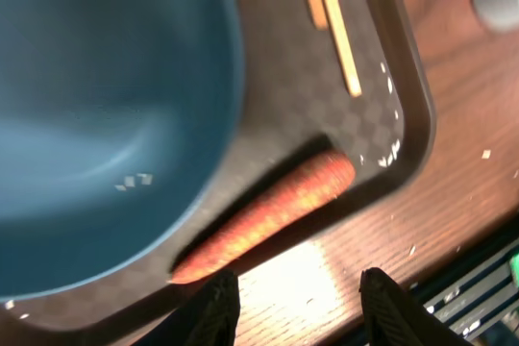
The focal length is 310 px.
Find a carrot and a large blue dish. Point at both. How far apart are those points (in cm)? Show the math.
Carrot: at (321, 178), depth ≈ 18.0 cm
Large blue dish: at (116, 71), depth ≈ 16.6 cm
Difference in the image plane ≈ 12.4 cm
Depth difference = 18.0 - 16.6 = 1.4 cm
Total distance = √(difference in the image plane² + depth difference²) = √(12.4² + 1.4²) = 12.5 cm
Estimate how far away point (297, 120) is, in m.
0.197
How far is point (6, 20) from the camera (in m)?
0.151
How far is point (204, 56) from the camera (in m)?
0.154
